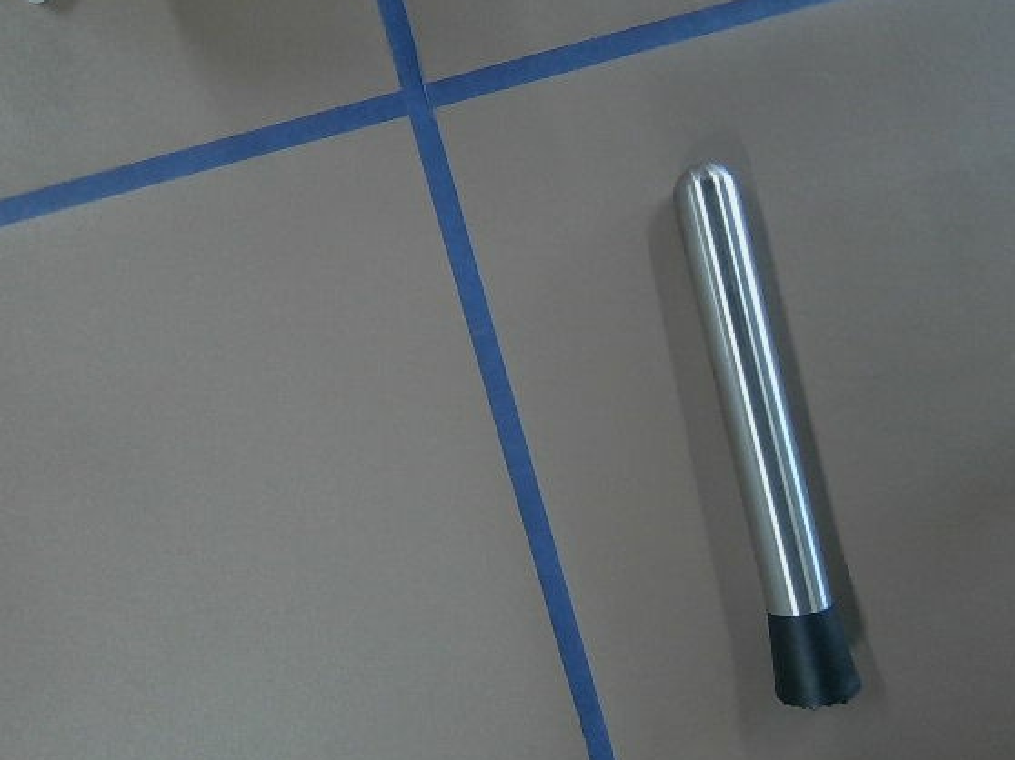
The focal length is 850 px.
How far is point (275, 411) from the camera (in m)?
0.333
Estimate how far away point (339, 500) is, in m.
0.335
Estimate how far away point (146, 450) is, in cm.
33.2
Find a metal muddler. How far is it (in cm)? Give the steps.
Position in the image: (808, 644)
Opposite edges: (690, 170), (822, 705)
Apparent span = sqrt((822 - 690)^2 + (705 - 170)^2) = 551 px
True span: about 21.1 cm
Distance = focal length * true span / apparent span = 850 * 21.1 / 551 = 32.5 cm
